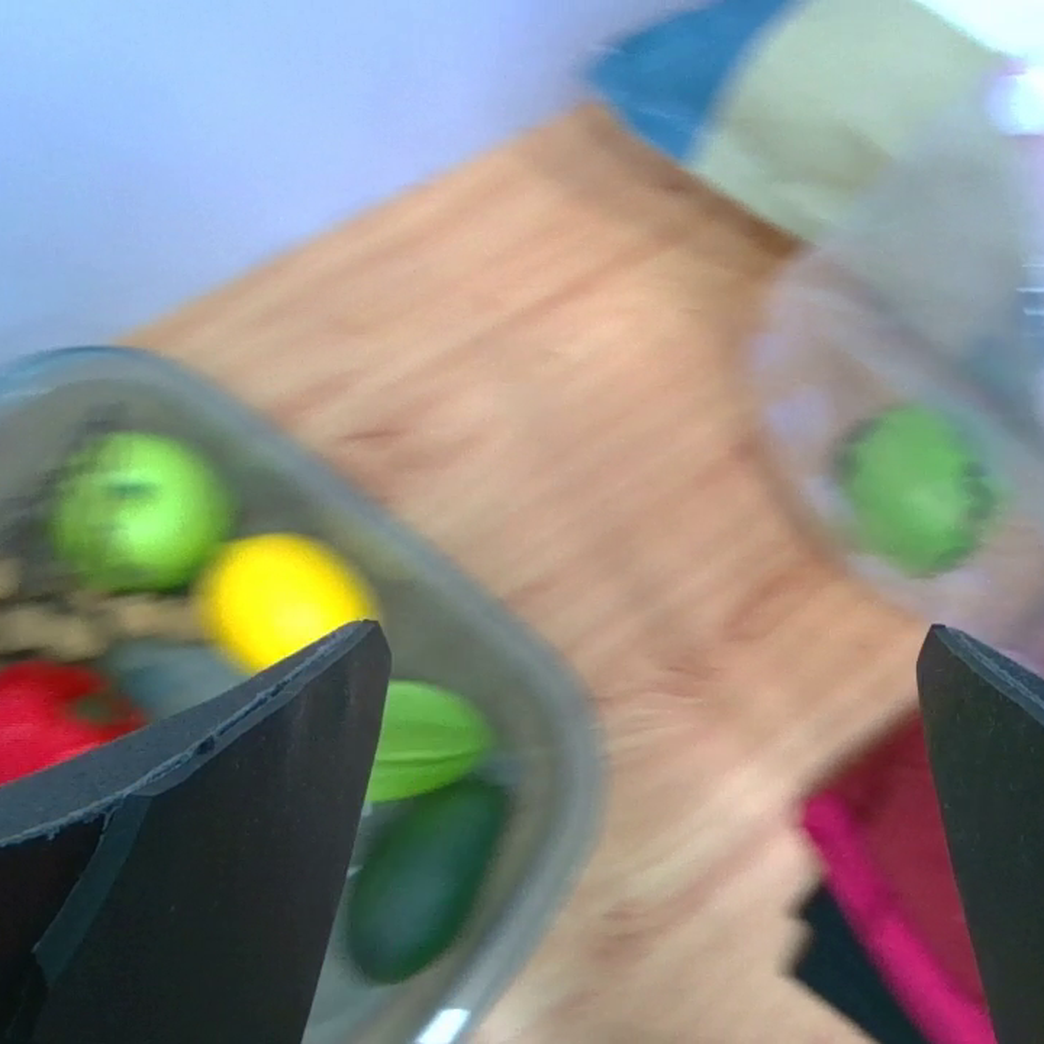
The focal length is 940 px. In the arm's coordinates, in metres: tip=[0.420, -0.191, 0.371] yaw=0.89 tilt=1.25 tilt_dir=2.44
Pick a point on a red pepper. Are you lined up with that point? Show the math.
Red pepper: pixel (42, 712)
Spot straight below the gripper: (603, 820)
Gap right in the image ≈ -0.244 m
Gap up in the image ≈ 0.034 m
Image right, in the arm's axes = (cos(yaw), sin(yaw)) = (cos(0.89), sin(0.89)) = (0.629, 0.777)
Image up, in the arm's axes = (-sin(yaw), cos(yaw)) = (-0.777, 0.629)
Move = gap right × image right + gap up × image up = -0.244 × (0.629, 0.777) + 0.034 × (-0.777, 0.629) = (-0.180, -0.168) m
Target = tip + move = (0.420, -0.191) + (-0.180, -0.168) = (0.240, -0.359) m
Distance to move = √((-0.180)² + (-0.168)²) = 0.246 m
Lined up (within 0.02 m)? 0.246 ≥ 0.02, so no
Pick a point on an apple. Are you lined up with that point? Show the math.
Apple: pixel (145, 502)
Spot straight below the gripper: (603, 820)
Gap right in the image ≈ -0.221 m
Gap up in the image ≈ 0.133 m
Image right, in the arm's axes = (cos(yaw), sin(yaw)) = (cos(0.89), sin(0.89)) = (0.629, 0.777)
Image up, in the arm's axes = (-sin(yaw), cos(yaw)) = (-0.777, 0.629)
Move = gap right × image right + gap up × image up = -0.221 × (0.629, 0.777) + 0.133 × (-0.777, 0.629) = (-0.242, -0.088) m
Target = tip + move = (0.420, -0.191) + (-0.242, -0.088) = (0.178, -0.279) m
Distance to move = √((-0.242)² + (-0.088)²) = 0.258 m
Lined up (within 0.02 m)? 0.258 ≥ 0.02, so no
